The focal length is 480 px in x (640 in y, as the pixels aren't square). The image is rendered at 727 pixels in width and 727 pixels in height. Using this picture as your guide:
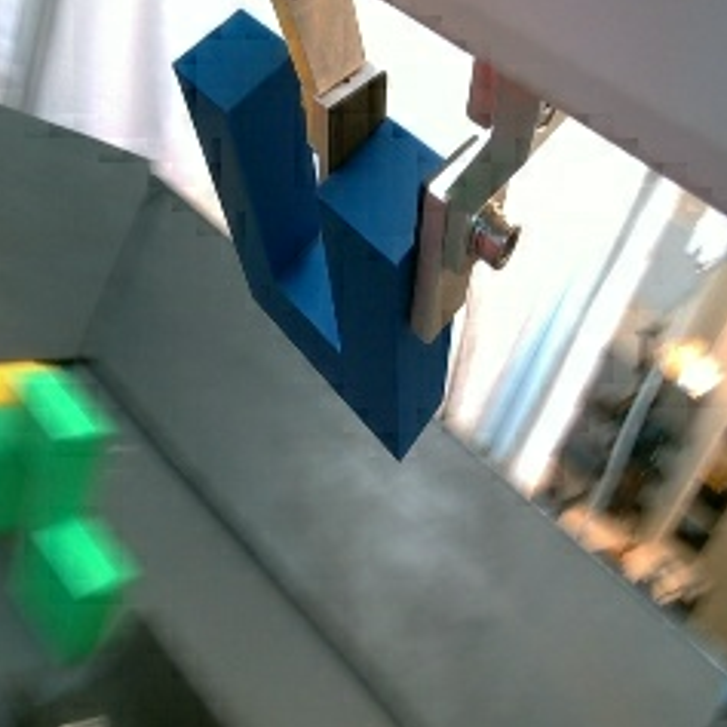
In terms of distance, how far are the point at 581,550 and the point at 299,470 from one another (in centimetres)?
28.2

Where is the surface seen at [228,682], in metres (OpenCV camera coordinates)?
(-0.099, 0.176, 0.351)

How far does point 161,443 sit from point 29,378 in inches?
7.79

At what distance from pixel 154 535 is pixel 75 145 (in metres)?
0.369

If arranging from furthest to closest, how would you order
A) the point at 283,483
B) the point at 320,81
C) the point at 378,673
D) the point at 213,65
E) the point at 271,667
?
the point at 283,483 → the point at 378,673 → the point at 271,667 → the point at 213,65 → the point at 320,81

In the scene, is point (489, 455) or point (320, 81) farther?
point (489, 455)

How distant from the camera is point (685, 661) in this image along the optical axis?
426mm

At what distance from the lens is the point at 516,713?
1.327 feet

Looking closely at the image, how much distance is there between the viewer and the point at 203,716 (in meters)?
0.286

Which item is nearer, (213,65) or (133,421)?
(213,65)

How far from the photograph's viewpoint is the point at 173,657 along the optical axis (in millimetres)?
299

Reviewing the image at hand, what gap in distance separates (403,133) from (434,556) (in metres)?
0.374

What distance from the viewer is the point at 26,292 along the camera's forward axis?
1.602 feet

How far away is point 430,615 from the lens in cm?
43.5

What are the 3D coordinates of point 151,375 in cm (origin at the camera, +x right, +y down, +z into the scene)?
(-23.7, 1.0, 53.4)

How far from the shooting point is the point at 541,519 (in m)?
0.474

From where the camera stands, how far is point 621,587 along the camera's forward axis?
1.475 feet

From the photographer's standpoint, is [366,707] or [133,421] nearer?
[366,707]

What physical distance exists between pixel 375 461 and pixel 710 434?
296.5cm

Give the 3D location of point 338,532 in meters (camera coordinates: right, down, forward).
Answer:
(-0.024, 0.122, 0.464)

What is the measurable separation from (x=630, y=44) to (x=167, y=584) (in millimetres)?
411

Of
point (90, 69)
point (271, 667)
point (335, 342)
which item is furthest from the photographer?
point (90, 69)

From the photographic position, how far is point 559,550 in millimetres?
462
